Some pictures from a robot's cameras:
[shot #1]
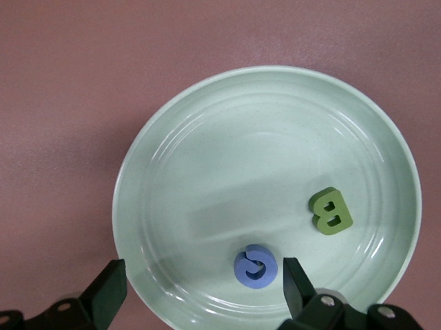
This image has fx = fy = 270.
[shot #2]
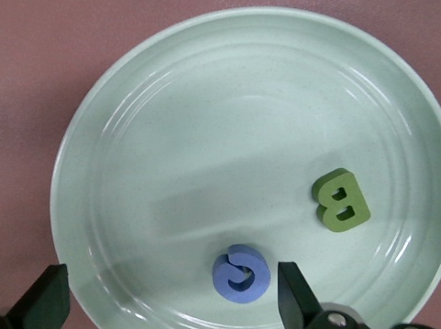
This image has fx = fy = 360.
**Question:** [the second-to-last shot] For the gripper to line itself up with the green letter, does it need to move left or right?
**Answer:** right

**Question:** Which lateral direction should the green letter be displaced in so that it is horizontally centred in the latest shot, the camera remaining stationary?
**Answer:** left

